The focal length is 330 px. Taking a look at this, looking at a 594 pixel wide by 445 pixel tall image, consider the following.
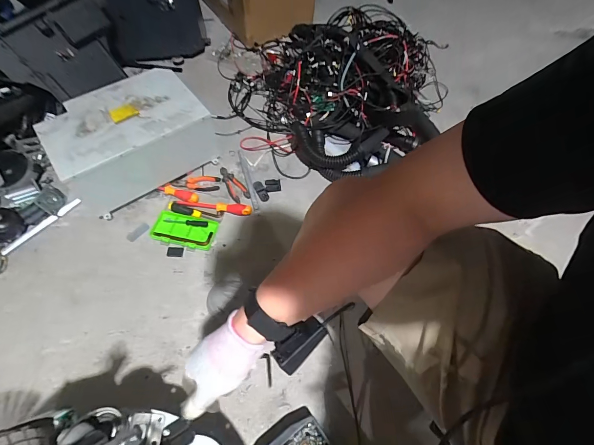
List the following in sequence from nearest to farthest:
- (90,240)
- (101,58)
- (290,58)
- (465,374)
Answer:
(465,374) → (90,240) → (101,58) → (290,58)

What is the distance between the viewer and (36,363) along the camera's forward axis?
2.652 ft

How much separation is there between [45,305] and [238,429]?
2.011 feet

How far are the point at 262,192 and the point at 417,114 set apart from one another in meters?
0.57

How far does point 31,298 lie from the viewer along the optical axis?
88.9 centimetres

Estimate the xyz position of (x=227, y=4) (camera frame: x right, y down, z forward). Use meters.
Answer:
(-0.294, -0.921, 1.376)

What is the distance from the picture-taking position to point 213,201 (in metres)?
1.03

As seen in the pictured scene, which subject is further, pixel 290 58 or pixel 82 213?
pixel 290 58

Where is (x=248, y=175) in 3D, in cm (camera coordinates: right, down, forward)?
(-16.3, -15.8, 110.3)

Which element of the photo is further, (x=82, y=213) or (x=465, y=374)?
(x=82, y=213)

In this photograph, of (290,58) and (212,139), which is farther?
(290,58)

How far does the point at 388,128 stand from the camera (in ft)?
3.53

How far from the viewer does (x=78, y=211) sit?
3.343 ft

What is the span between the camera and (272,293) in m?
0.36

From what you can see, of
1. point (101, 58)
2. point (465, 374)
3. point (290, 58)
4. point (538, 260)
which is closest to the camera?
point (465, 374)

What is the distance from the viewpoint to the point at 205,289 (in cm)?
91.6

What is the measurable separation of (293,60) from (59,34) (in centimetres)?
77.2

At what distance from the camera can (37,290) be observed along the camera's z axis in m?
0.90

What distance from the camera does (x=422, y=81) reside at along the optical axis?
1345 millimetres

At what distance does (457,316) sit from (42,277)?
1.05m

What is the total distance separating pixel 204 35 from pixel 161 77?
511 millimetres

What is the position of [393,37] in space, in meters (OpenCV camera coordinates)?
(0.371, -0.708, 1.248)

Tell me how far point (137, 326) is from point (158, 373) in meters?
0.13
